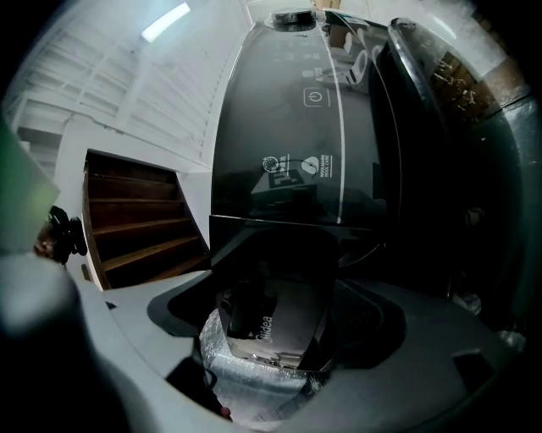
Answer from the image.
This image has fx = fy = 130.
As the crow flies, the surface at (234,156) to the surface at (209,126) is 3.0 m.
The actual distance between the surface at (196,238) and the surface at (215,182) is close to 1.7 m.
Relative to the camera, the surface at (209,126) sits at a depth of 2.2 m.
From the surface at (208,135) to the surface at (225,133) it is 2.9 m.
